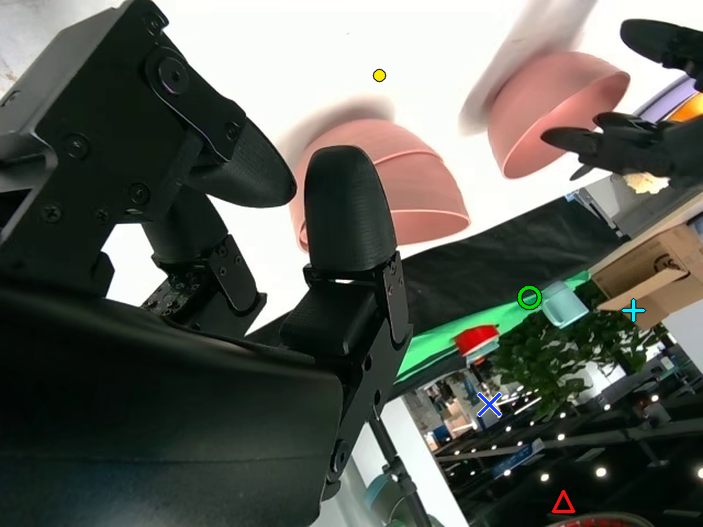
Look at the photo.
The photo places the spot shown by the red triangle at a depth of 4.6 m.
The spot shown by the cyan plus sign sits 2.0 m from the camera.
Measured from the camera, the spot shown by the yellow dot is 0.3 m away.
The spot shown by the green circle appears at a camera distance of 1.0 m.
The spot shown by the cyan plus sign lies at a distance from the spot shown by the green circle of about 1.4 m.
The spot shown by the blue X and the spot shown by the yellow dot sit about 5.6 m from each other.
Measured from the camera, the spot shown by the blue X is 5.3 m away.
